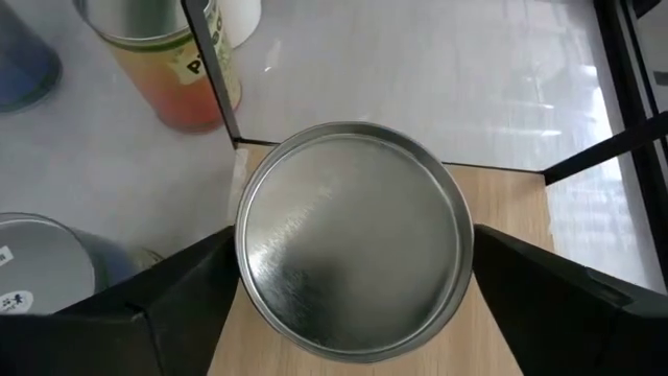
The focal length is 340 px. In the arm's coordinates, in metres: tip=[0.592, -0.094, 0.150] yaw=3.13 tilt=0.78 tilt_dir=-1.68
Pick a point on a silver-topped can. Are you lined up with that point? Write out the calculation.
Silver-topped can: at (353, 240)
Spot straight below the gripper: (363, 245)
Gap right in the picture ≈ -0.005 m
Gap up in the picture ≈ -0.001 m
Picture right, in the arm's axes = (cos(yaw), sin(yaw)) = (cos(3.13), sin(3.13)) = (-1.000, 0.012)
Picture up, in the arm's axes = (-sin(yaw), cos(yaw)) = (-0.012, -1.000)
Move = gap right × picture right + gap up × picture up = -0.005 × (-1.000, 0.012) + (-0.001) × (-0.012, -1.000) = (0.005, 0.001) m
Target = tip + move = (0.592, -0.094) + (0.005, 0.001) = (0.597, -0.093) m
Length of the move = √(0.005² + 0.001²) = 0.005 m
Lined up (within 0.02 m)? 0.005 < 0.02, so yes
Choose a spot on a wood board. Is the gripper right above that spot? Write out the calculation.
Wood board: at (513, 209)
Spot straight below the gripper: (363, 245)
Gap right in the picture ≈ 0.110 m
Gap up in the picture ≈ 0.045 m
Picture right, in the arm's axes = (cos(yaw), sin(yaw)) = (cos(3.13), sin(3.13)) = (-1.000, 0.012)
Picture up, in the arm's axes = (-sin(yaw), cos(yaw)) = (-0.012, -1.000)
Move = gap right × picture right + gap up × picture up = 0.110 × (-1.000, 0.012) + 0.045 × (-0.012, -1.000) = (-0.111, -0.044) m
Target = tip + move = (0.592, -0.094) + (-0.111, -0.044) = (0.481, -0.138) m
Length of the move = √((-0.111)² + (-0.044)²) = 0.119 m
Lined up (within 0.02 m)? 0.119 ≥ 0.02, so no
